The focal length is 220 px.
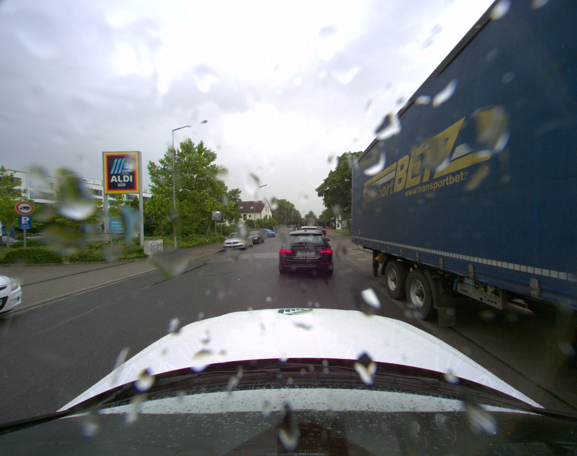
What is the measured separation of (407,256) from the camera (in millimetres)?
3673

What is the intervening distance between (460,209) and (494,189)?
17.7 inches

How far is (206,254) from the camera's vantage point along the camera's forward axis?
571 inches

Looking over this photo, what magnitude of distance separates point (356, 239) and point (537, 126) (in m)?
5.55

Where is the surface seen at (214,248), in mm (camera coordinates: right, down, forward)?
(-6393, 1799, 17770)

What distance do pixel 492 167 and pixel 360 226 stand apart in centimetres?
454

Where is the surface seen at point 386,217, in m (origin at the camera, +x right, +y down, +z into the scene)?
(2.04, -0.19, 4.68)

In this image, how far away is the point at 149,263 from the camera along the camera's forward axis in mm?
10809

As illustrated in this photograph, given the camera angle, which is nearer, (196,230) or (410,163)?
(410,163)

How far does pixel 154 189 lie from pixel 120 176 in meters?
10.8

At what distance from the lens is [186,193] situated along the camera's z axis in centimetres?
2297

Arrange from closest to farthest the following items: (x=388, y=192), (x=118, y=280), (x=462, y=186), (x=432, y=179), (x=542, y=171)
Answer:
(x=542, y=171) → (x=462, y=186) → (x=432, y=179) → (x=388, y=192) → (x=118, y=280)

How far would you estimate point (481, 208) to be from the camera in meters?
2.24

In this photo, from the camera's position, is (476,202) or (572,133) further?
(476,202)

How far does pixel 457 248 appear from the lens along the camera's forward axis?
8.55 feet

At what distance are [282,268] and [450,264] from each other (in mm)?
4439

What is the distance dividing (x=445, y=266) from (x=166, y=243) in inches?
651

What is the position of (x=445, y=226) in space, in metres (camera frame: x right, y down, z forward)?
(1.98, 0.00, 2.79)

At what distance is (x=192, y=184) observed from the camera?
890 inches

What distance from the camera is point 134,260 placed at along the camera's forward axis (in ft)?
36.6

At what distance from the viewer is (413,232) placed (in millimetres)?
3589

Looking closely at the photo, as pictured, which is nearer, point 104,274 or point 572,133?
point 572,133

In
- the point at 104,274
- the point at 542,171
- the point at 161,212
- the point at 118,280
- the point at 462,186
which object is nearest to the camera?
the point at 542,171
